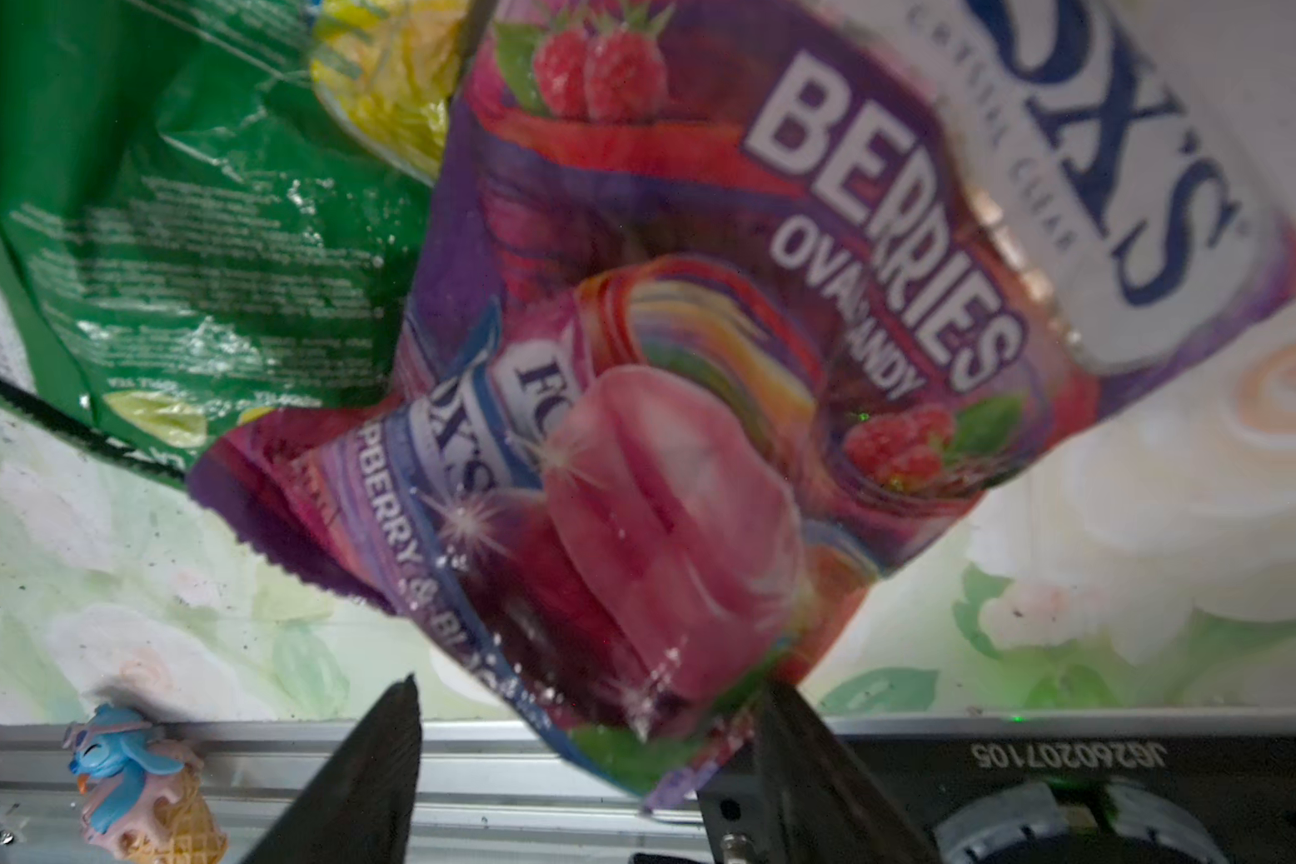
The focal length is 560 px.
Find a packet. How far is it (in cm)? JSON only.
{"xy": [845, 220], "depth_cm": 6.3}
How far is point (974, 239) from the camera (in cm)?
7.0
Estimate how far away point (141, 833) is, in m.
0.214
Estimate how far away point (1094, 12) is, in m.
0.067
